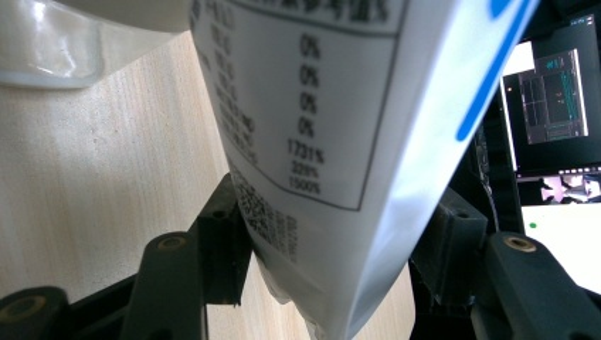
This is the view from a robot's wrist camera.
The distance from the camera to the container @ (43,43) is 124 mm.
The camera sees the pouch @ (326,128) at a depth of 42 mm.
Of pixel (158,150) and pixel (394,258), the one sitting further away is pixel (158,150).
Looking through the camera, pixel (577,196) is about 1075 mm away.
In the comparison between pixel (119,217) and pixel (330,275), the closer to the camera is pixel (330,275).
